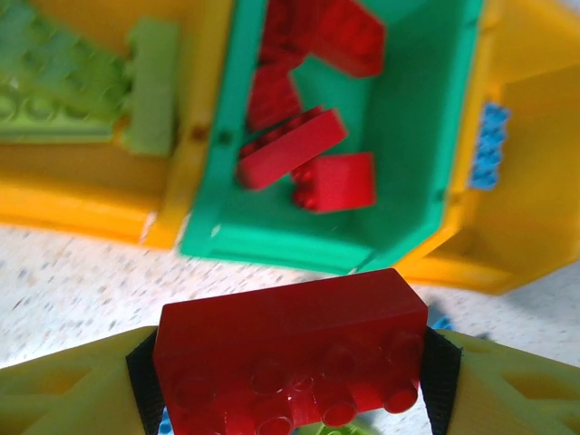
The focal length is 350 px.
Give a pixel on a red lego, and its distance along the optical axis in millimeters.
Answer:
(290,350), 80 millimeters

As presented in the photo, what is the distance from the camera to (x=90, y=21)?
7.25 inches

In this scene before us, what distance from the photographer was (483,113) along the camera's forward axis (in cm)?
25.2

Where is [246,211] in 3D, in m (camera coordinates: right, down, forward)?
(-0.027, -0.003, 0.221)

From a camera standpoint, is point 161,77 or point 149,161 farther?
point 149,161

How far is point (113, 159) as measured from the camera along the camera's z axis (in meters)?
0.194

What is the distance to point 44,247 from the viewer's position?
189 mm

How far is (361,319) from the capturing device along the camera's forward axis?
8.1 cm

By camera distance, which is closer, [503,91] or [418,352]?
[418,352]

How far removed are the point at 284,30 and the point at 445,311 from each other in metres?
0.245

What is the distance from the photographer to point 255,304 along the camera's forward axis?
88 millimetres

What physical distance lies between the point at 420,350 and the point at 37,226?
0.550ft

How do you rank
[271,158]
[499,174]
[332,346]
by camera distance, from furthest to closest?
[499,174] → [271,158] → [332,346]

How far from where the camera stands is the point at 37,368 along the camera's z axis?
0.067 m

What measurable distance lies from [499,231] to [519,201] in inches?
1.03

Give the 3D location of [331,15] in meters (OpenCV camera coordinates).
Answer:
(0.022, -0.109, 0.189)

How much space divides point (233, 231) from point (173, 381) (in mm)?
103

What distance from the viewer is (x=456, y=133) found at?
17.7cm
